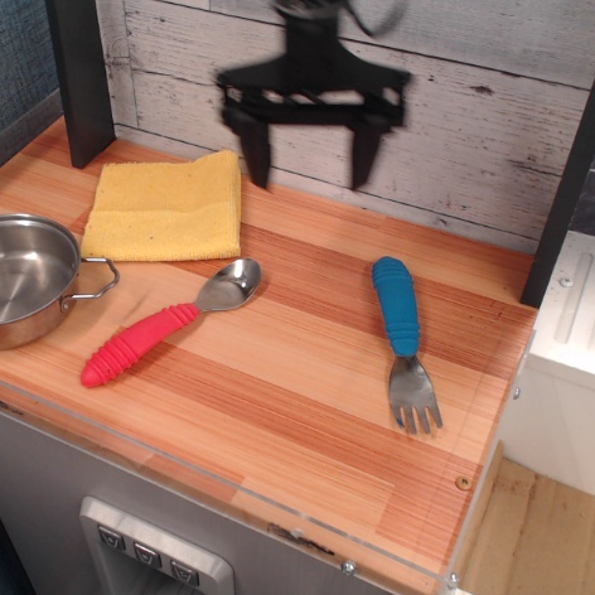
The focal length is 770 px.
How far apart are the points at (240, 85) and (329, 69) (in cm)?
4.8
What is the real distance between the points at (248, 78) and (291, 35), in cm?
3.8
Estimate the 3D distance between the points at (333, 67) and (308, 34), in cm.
2.2
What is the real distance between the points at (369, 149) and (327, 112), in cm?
3.0
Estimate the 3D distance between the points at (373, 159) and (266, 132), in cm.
6.2
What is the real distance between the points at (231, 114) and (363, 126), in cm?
7.2
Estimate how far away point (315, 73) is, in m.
0.387
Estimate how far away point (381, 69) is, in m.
0.400
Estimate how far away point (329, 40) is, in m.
0.372
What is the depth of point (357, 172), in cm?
42.9
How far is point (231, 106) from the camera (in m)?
0.418
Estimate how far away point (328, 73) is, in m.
0.386
